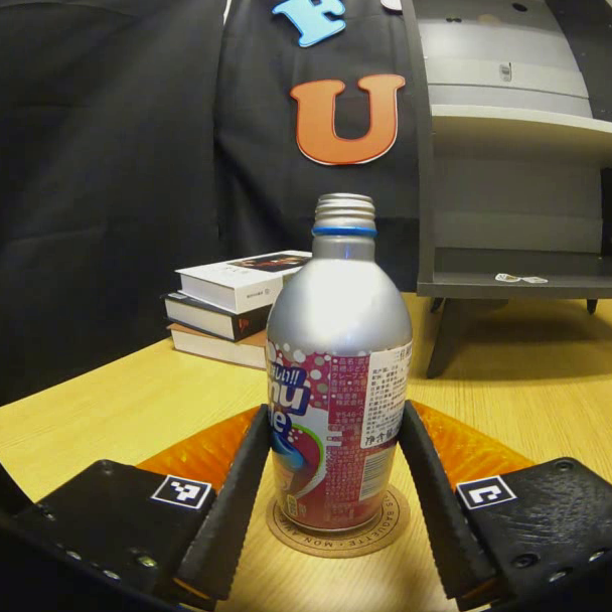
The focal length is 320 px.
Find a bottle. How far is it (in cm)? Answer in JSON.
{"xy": [339, 374], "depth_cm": 10.0}
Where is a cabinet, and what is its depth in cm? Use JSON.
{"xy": [539, 133], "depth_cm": 29.7}
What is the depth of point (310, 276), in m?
0.116
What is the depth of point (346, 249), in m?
0.117
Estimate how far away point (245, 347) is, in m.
0.406
